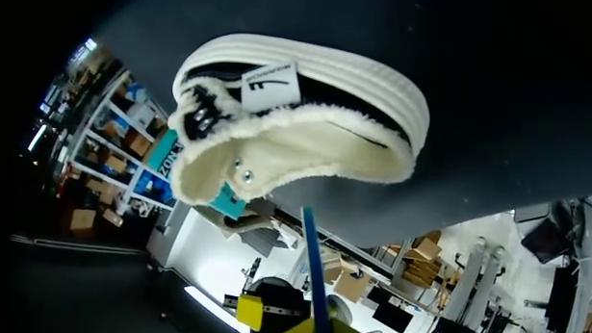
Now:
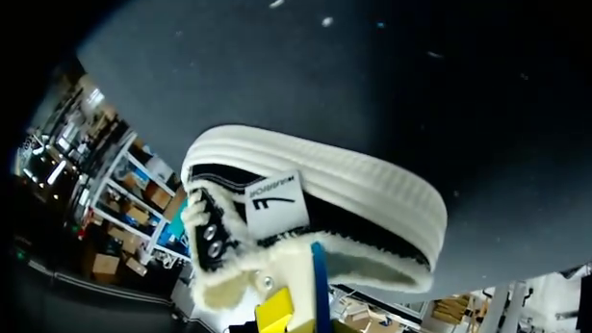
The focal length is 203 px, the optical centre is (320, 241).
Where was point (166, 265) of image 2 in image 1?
[142, 213]
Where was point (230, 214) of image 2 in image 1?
[223, 97]
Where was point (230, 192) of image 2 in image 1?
[225, 81]
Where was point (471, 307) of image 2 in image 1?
[442, 274]
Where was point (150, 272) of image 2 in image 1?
[126, 223]
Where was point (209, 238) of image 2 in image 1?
[199, 118]
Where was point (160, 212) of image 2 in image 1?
[138, 159]
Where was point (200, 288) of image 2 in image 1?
[180, 165]
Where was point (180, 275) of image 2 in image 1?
[156, 224]
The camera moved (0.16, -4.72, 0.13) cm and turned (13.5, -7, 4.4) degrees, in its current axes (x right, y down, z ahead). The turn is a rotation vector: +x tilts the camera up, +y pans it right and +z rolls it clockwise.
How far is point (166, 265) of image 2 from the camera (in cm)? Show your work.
In image 1: (142, 213)
Lens distortion: too large to triangulate
Estimated depth ≈ 272.8 cm
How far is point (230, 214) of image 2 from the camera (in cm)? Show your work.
In image 1: (223, 97)
Lens distortion: too large to triangulate
Estimated depth ≈ 12.1 cm
